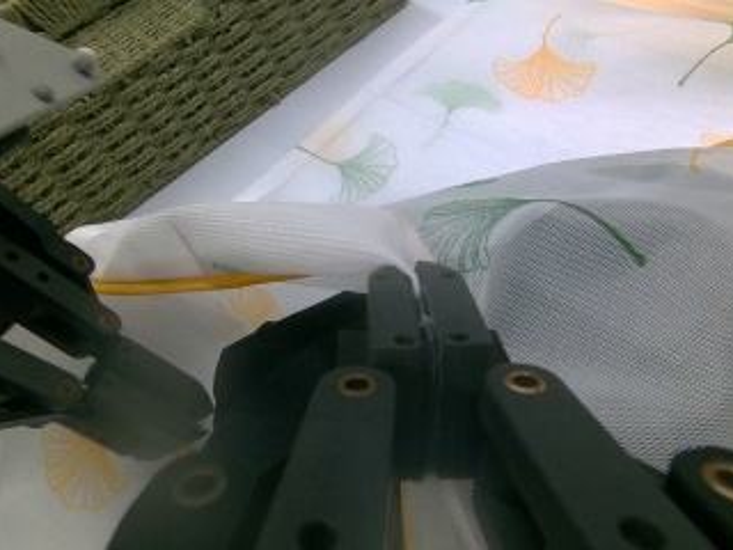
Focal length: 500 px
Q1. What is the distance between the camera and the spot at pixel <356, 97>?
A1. 0.322 meters.

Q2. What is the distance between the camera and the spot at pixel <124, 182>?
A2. 0.300 meters.

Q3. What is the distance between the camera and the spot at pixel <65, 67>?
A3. 0.119 meters.

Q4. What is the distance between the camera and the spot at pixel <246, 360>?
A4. 0.121 meters.

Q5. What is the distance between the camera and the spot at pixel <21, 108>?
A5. 0.105 meters.

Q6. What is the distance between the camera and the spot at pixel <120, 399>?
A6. 0.160 meters.

